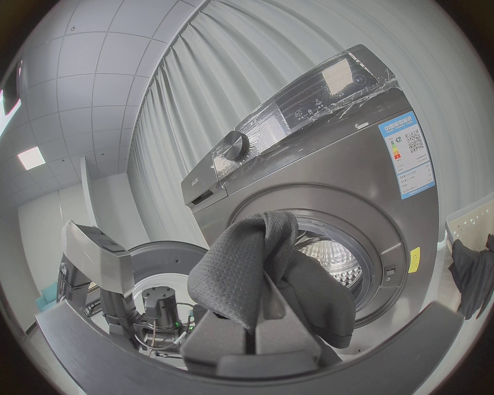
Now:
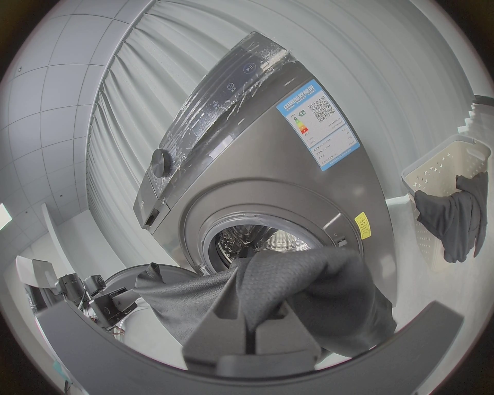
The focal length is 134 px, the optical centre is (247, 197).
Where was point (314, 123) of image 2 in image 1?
[406, 152]
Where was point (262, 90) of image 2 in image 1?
[367, 105]
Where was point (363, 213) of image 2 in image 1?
[418, 248]
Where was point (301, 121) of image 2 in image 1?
[397, 146]
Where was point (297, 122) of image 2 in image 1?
[393, 146]
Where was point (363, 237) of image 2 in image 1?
[410, 270]
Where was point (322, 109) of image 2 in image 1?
[414, 141]
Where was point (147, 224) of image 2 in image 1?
[193, 202]
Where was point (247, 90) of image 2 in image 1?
[356, 100]
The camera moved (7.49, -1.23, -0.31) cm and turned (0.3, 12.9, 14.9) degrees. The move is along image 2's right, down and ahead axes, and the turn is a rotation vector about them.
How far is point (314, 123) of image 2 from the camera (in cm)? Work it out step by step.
Match in image 1: (406, 152)
Lens distortion: too large to triangulate
Depth by eye ≈ 15.2 cm
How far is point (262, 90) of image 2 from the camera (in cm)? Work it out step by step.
Match in image 1: (367, 105)
Lens distortion: too large to triangulate
Depth by eye ≈ 15.1 cm
